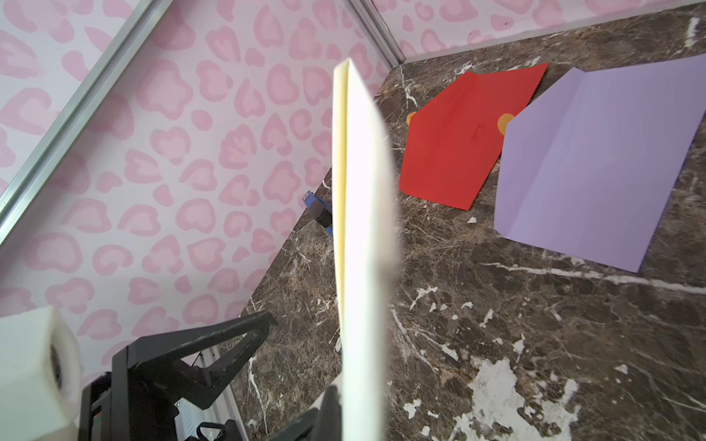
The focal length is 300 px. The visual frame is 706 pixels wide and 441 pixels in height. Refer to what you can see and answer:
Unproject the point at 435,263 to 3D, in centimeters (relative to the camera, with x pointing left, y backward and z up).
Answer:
(-10.5, -38.9, -5.1)

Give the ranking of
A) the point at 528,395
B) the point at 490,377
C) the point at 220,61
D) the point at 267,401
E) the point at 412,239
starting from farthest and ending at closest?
1. the point at 220,61
2. the point at 267,401
3. the point at 412,239
4. the point at 490,377
5. the point at 528,395

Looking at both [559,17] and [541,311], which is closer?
[541,311]

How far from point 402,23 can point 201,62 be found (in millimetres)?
401

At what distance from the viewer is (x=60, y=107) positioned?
0.442 metres

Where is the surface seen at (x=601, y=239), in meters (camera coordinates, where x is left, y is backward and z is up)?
(-0.229, -0.290, -0.017)

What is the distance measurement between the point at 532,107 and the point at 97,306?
2.455 feet

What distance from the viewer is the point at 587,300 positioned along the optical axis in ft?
0.900

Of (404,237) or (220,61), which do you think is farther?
(220,61)

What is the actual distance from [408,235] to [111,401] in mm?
365

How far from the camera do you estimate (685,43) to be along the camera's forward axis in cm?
33.2

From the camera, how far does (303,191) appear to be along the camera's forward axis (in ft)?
2.314

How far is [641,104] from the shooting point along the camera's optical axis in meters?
0.325

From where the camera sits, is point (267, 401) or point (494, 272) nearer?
point (494, 272)

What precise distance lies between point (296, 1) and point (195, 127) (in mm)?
300

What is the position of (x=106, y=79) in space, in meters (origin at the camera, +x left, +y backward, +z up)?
(0.367, -0.439, 0.195)

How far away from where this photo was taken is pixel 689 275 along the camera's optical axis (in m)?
0.243

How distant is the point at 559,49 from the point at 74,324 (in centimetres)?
87.6

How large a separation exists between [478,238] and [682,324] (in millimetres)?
174

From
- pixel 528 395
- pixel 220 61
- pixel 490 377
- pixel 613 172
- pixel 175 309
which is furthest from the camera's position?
pixel 175 309

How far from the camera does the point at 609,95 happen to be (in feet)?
1.153

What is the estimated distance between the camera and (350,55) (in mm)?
682

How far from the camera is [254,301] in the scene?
0.615m
